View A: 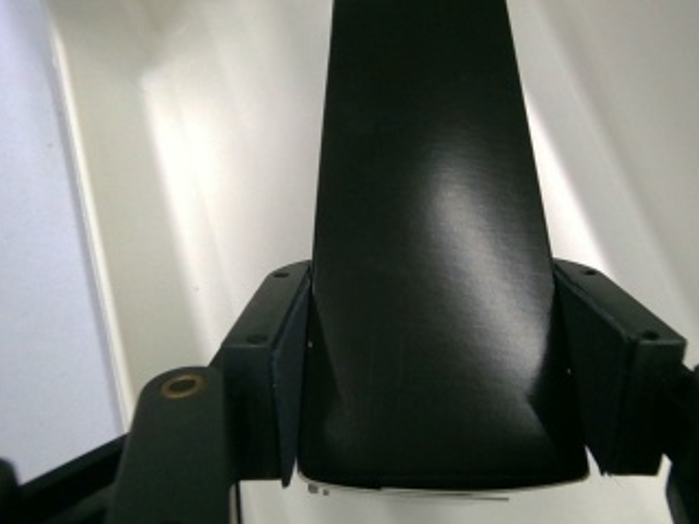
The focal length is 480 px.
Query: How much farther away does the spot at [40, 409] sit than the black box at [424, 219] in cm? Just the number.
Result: 6.5
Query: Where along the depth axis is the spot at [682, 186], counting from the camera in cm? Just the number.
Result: 17.0
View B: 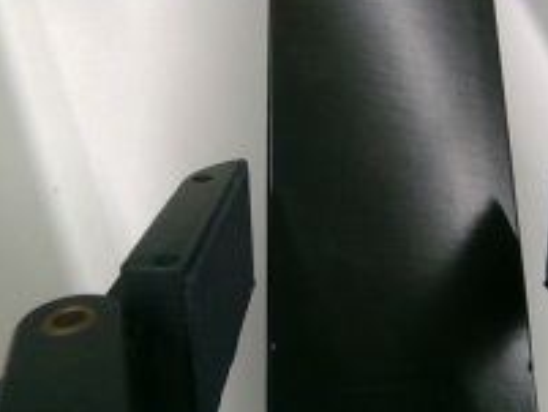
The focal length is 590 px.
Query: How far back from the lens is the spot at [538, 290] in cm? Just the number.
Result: 16.6
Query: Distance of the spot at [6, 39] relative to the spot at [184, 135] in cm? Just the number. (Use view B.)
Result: 5.7
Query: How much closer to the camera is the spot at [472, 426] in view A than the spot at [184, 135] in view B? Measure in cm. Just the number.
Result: 9.3
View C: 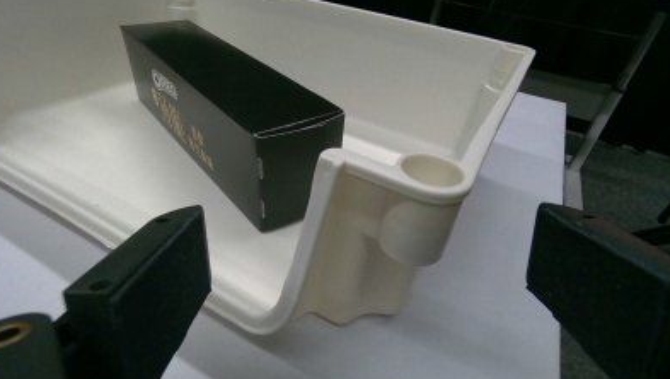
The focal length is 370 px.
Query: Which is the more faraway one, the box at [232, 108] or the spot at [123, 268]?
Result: box at [232, 108]
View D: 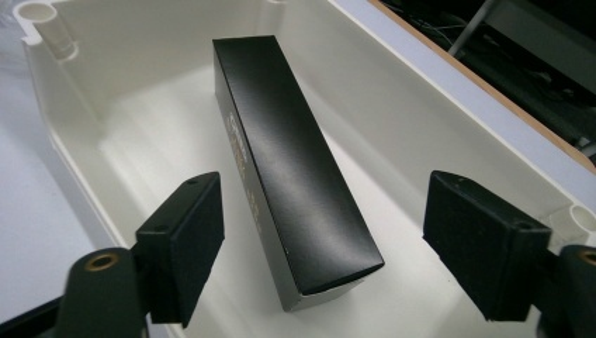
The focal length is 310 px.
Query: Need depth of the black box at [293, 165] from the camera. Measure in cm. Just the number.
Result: 17.8
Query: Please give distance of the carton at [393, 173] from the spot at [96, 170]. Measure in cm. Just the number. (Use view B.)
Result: 10.3
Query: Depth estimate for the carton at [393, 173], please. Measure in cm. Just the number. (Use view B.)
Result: 9.2
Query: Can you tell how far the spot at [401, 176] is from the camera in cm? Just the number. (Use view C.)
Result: 8.8
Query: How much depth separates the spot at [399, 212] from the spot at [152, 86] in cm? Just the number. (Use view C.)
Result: 15.1
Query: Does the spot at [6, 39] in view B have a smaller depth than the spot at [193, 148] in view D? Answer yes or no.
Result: yes
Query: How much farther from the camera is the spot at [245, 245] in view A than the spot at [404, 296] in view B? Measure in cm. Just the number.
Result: 9.1
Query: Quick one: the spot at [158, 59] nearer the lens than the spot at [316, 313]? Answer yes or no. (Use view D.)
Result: no
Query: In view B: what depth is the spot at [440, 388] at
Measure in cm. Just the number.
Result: 8.6
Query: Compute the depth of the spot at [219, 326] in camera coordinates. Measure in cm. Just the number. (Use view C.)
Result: 14.3
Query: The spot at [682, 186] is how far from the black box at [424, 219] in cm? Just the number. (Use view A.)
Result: 13.6
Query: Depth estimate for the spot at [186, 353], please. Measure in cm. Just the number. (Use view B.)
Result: 7.3
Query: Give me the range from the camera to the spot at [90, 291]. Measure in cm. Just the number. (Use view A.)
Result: 17.1
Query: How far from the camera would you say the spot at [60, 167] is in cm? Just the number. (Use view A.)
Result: 18.2
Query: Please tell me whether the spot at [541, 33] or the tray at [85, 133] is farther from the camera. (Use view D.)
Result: spot at [541, 33]
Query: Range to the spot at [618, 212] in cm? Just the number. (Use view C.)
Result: 159.2
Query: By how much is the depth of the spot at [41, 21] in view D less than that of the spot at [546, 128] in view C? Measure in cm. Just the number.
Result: 17.8
